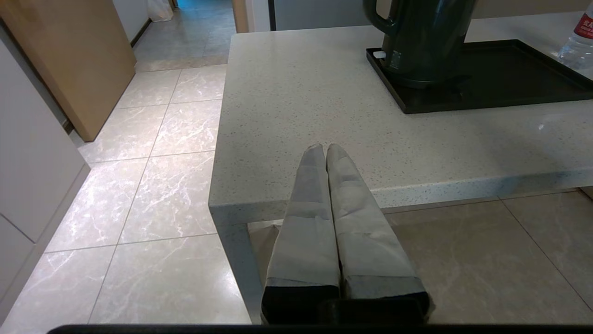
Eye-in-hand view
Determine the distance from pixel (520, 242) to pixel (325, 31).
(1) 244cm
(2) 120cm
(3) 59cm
(2) 120cm

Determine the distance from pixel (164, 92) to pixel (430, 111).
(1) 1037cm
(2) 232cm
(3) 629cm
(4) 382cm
(2) 232cm

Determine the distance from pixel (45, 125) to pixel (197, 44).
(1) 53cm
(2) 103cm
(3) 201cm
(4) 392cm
(3) 201cm

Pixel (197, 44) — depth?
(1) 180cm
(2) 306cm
(2) 306cm

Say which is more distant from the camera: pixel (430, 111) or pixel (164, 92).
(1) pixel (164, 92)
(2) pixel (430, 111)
(1) pixel (164, 92)

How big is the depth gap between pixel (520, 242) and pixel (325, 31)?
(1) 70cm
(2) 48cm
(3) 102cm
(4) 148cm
(2) 48cm

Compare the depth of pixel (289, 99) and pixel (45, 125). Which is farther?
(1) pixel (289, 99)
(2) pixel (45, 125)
(2) pixel (45, 125)

